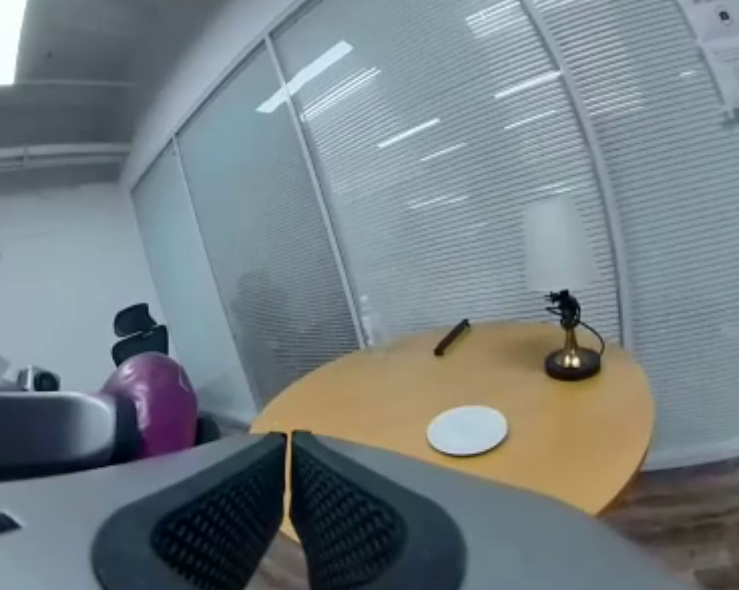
Question: Is the gap between the camera and the round wooden table at <537, 408> smaller than 370 millimetres?
Answer: Nope

Question: Between the round wooden table at <537, 408> and the eggplant at <155, 404>, how far is it?
Answer: 678 millimetres

Question: Can you tell how far the eggplant at <155, 404> is from the camera?
Answer: 97 millimetres

Question: How far is point <408, 322> from point <466, 43>?
Answer: 1130 millimetres

